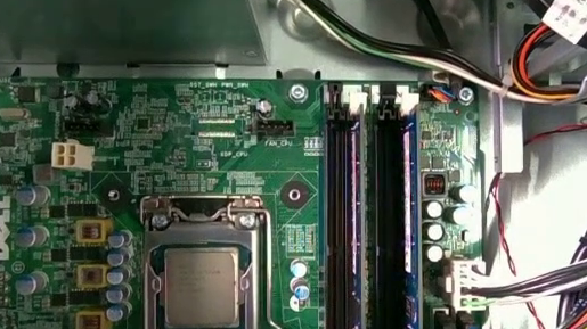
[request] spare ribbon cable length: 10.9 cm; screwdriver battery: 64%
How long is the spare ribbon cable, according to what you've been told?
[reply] 10.9 cm
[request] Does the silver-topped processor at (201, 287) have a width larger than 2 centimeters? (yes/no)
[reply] Yes
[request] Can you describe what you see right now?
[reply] I see the inside of a computer case, with a green motherboard holding a processor, memory modules and small components, and bundles of coloured wires on the right.
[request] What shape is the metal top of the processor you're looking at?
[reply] Roughly square
